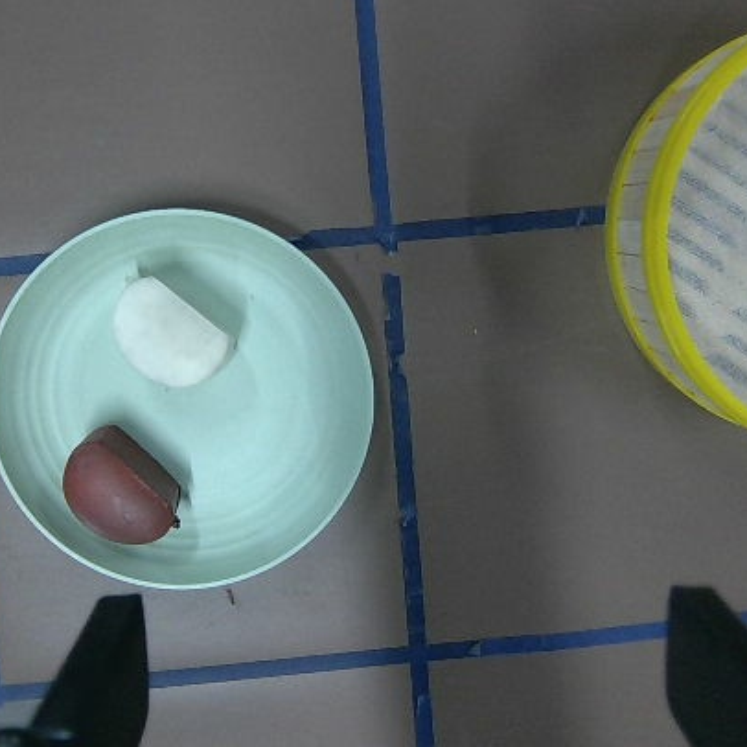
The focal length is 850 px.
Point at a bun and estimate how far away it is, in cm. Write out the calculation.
Location: (122, 486)
Edges: (76, 448), (164, 536)
Span in the image = √((164 − 76)² + (536 − 448)²) = 124 px
Actual span ≈ 6.5 cm
Depth = focal length × actual span ÷ span in the image = 850 × 6.5 ÷ 124 = 44.6 cm
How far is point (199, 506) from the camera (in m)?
0.47
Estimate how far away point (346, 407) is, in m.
0.46
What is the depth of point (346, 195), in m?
0.46
